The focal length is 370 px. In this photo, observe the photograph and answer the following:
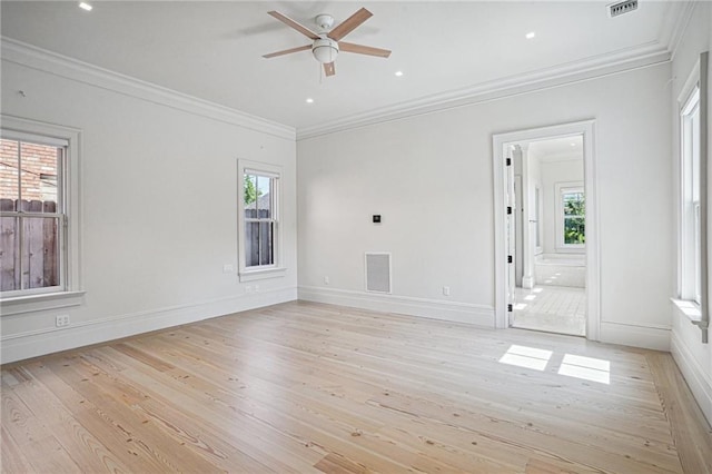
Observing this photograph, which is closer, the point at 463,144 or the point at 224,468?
the point at 224,468

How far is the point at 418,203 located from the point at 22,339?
4.69m

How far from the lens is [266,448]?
2.07 meters

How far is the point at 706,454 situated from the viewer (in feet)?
6.46

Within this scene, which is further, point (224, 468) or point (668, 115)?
point (668, 115)

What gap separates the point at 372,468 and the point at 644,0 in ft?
12.8

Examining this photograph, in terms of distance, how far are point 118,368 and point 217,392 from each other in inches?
47.5

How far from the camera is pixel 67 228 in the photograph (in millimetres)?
3902

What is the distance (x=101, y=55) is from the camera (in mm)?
3727

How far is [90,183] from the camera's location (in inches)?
159

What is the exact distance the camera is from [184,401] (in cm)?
267

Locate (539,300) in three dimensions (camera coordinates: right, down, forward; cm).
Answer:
(316, 110, 636)

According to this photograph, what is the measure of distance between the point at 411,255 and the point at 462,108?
83.0 inches

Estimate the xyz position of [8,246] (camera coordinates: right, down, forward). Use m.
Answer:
(-3.38, 0.09, 3.59)

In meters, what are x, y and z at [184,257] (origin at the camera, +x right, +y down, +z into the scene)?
(-2.30, 0.28, 4.93)

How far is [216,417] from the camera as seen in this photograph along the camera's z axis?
2424 mm

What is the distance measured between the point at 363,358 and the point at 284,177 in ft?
12.7

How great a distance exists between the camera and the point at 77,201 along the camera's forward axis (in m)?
3.93

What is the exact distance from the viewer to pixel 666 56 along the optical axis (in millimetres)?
3586

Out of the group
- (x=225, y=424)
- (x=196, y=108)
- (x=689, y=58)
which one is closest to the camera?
(x=225, y=424)

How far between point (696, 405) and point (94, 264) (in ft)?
18.0

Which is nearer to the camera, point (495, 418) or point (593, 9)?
point (495, 418)

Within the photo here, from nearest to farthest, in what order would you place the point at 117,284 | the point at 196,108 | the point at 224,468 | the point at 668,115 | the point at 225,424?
1. the point at 224,468
2. the point at 225,424
3. the point at 668,115
4. the point at 117,284
5. the point at 196,108
